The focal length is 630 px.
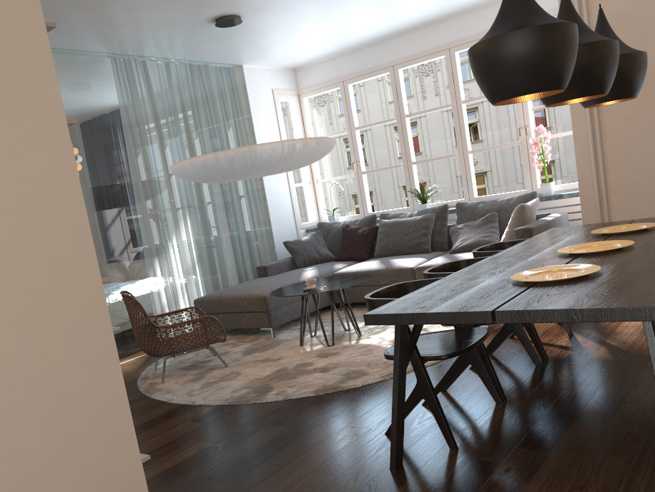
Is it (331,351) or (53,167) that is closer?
(53,167)

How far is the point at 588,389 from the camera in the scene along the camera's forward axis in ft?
10.3

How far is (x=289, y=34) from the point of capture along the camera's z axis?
6387 millimetres

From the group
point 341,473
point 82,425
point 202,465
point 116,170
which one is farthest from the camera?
point 116,170

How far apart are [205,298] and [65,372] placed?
5.26 meters

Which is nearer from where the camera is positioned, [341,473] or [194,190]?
[341,473]

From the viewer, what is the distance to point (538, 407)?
303 centimetres

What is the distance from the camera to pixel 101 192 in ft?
18.7

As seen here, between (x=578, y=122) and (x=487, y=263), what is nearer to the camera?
(x=487, y=263)

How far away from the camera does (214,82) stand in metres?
6.96

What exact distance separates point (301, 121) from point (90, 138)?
3094mm

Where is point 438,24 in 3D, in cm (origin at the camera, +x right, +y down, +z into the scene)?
(118, -234, 692)

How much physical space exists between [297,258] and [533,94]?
4.59 metres

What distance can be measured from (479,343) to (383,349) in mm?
1780

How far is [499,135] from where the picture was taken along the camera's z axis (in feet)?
200

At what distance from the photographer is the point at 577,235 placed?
386 cm

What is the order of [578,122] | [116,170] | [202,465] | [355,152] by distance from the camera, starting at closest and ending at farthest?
[202,465] → [578,122] → [116,170] → [355,152]

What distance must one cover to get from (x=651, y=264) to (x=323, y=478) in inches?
63.0

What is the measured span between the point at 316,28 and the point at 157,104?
1726 mm

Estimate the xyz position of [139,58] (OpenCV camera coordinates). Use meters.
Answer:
(-1.81, -1.79, 6.17)

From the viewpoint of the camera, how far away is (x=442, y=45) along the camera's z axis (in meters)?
6.91

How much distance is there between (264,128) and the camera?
7.53m

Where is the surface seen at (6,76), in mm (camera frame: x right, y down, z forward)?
(-437, -230, 867)
